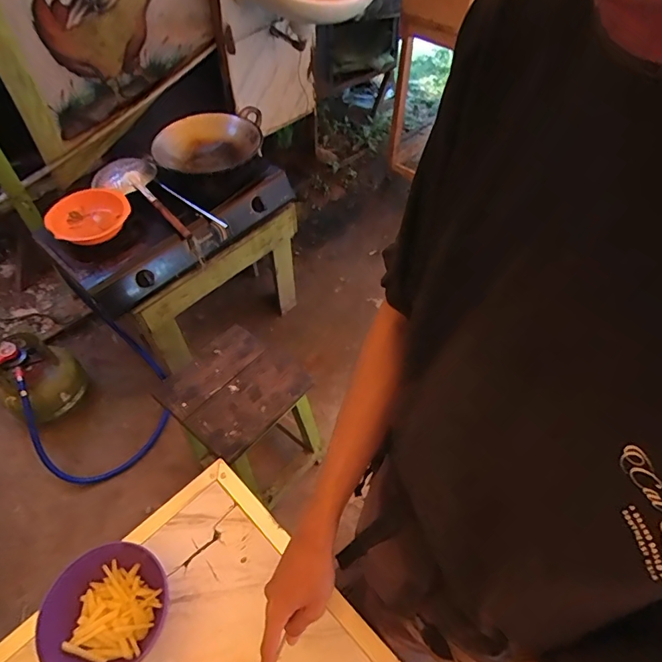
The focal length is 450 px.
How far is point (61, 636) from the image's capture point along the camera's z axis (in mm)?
562

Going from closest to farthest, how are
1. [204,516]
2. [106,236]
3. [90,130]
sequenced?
1. [204,516]
2. [106,236]
3. [90,130]

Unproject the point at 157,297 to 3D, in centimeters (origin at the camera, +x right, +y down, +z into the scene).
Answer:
(-48.4, -9.5, 126.0)

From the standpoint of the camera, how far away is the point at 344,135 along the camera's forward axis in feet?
8.95

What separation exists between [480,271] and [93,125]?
181.4 centimetres

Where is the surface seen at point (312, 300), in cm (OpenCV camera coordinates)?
(-7.9, -13.0, 192.1)

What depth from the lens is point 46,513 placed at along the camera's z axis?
1326mm

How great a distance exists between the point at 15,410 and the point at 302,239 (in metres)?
1.33

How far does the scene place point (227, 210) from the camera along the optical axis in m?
1.35

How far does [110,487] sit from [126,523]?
0.12m

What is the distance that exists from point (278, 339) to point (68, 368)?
0.70 m

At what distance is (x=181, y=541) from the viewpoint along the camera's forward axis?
2.173 feet

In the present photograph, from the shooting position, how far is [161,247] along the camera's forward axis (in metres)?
1.31

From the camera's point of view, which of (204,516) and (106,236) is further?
(106,236)

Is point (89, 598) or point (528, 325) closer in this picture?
point (528, 325)

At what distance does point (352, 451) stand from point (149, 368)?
57.94 inches

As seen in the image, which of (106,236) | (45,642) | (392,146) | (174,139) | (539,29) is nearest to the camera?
(539,29)

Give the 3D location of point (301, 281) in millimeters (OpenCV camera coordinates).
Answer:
(-132, -222, 2000)

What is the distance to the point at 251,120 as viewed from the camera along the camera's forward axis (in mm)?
1467

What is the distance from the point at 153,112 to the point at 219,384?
1.26 metres

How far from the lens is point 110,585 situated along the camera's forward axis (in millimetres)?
600

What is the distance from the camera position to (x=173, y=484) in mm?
1444

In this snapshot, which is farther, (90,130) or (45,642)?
(90,130)
